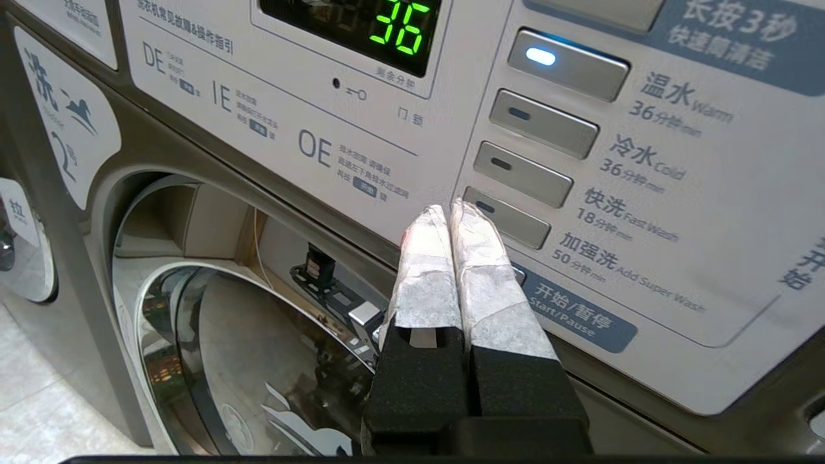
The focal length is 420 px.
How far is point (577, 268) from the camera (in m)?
0.13
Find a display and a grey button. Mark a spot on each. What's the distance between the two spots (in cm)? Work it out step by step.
Display: at (385, 28), depth ≈ 12.8 cm
Grey button: at (545, 124), depth ≈ 11.4 cm
Difference in the image plane ≈ 5.6 cm
Depth difference = 12.8 - 11.4 = 1.4 cm
Total distance = √(difference in the image plane² + depth difference²) = √(5.6² + 1.4²) = 5.8 cm
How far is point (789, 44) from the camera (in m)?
0.08
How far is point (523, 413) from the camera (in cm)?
6.9
